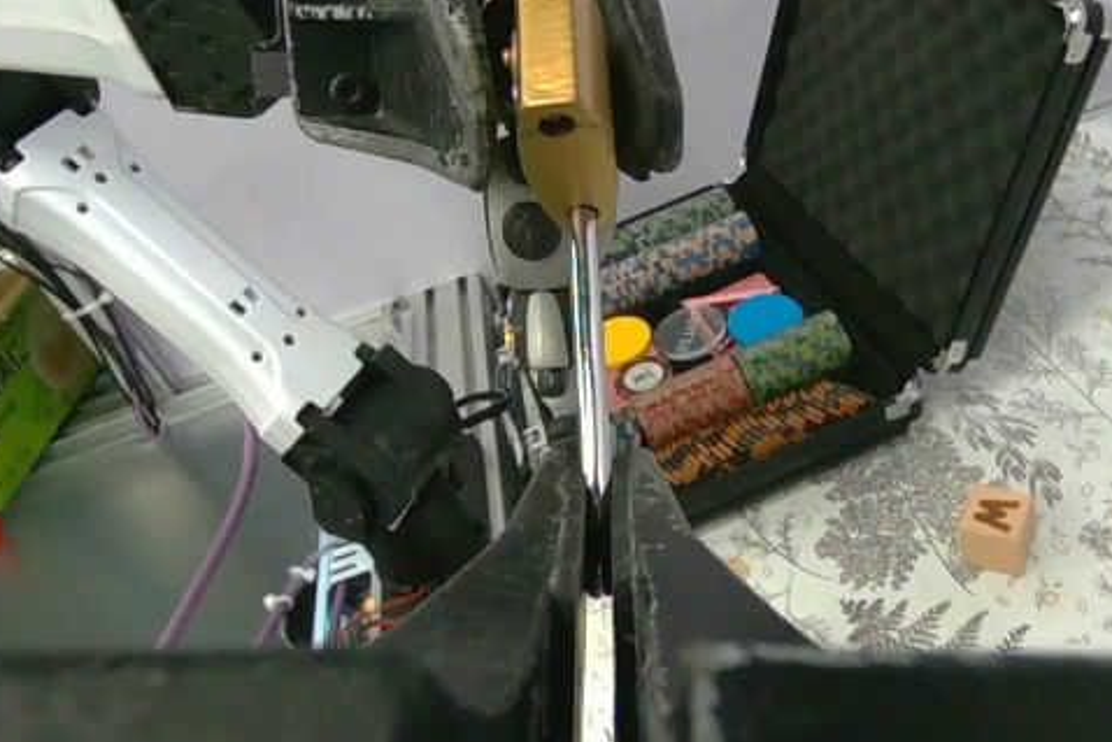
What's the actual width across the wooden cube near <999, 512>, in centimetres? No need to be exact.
My estimate is 3 cm.
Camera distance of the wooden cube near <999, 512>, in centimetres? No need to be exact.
Somewhere near 49 cm.
